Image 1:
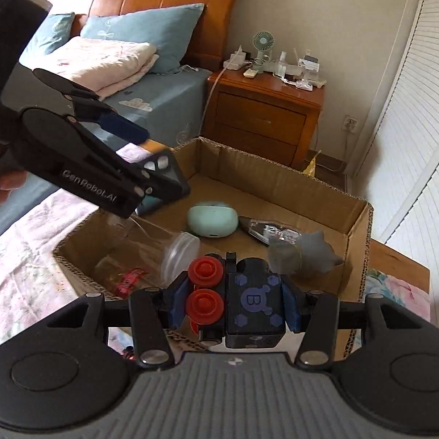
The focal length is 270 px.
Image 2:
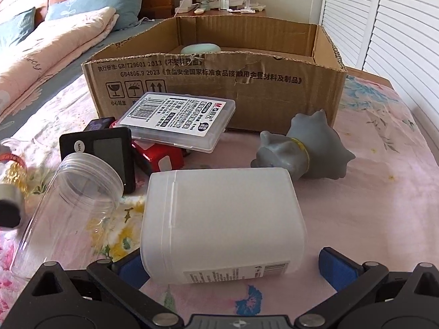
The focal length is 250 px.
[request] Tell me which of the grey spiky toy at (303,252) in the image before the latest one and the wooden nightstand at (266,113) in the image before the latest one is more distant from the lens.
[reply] The wooden nightstand is the farther one.
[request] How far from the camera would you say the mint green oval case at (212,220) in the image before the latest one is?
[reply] Looks like 30.3 centimetres.
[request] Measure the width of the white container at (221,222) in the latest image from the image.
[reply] 8.2 centimetres wide.
